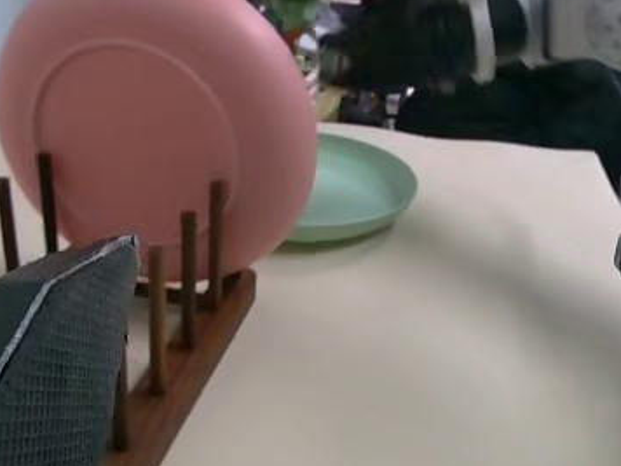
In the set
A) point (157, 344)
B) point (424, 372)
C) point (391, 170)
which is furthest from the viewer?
point (391, 170)

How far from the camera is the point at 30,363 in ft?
0.23

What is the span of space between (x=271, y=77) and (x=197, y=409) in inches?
6.72

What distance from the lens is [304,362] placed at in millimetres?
389

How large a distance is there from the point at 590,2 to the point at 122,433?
0.37 metres

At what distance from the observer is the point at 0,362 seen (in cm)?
6.5

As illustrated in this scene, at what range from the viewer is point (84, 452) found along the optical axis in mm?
81

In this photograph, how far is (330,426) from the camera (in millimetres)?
345

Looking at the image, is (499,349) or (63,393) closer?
(63,393)

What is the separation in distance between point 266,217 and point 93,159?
10.0 centimetres

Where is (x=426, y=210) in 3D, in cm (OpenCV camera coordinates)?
(9.6, -1.9, 57.1)

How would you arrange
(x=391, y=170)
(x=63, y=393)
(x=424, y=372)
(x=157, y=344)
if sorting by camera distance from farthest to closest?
(x=391, y=170) > (x=424, y=372) > (x=157, y=344) > (x=63, y=393)

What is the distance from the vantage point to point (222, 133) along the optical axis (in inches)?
13.93

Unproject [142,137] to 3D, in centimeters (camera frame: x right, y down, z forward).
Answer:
(-9.0, -5.1, 36.6)

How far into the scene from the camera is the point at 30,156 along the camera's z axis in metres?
0.39

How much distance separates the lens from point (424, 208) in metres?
0.57

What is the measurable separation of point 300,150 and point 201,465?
0.534 ft

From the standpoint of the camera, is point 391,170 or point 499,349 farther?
point 391,170

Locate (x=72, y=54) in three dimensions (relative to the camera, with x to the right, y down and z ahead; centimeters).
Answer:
(-12.3, -9.2, 35.2)

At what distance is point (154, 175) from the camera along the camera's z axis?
0.38 metres

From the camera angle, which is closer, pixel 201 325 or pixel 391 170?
pixel 201 325

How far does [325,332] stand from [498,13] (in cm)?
23.4

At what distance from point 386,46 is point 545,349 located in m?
0.23
